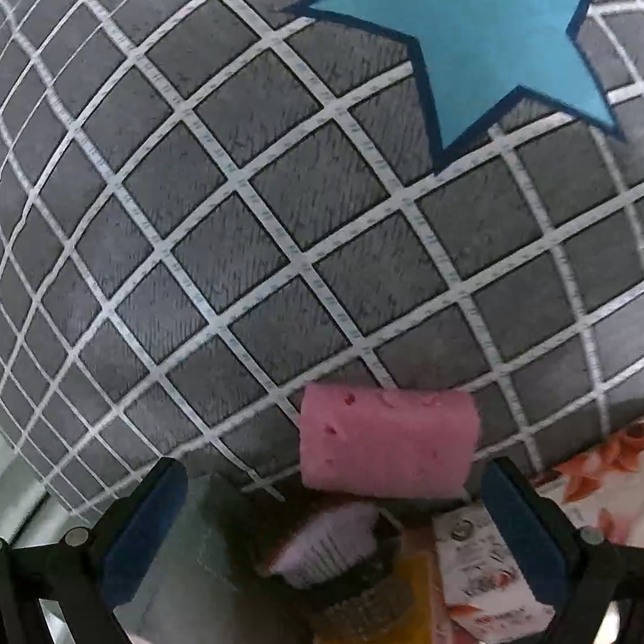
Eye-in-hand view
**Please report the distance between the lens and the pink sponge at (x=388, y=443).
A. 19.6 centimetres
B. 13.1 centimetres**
B

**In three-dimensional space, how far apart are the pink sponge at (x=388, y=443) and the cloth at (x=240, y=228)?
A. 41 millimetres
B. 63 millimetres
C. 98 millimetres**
C

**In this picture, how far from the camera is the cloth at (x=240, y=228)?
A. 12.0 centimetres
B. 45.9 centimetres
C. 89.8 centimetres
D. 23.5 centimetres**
A

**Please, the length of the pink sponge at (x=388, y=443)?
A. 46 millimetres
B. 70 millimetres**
B

